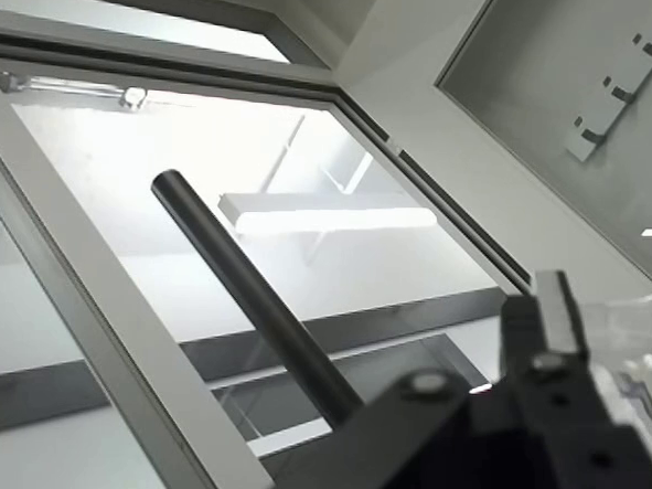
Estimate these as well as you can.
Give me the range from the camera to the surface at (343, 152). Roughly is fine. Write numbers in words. two hundred forty-eight centimetres
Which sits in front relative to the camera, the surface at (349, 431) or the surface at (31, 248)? the surface at (349, 431)
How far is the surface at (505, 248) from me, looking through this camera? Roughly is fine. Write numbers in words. one hundred ninety-six centimetres
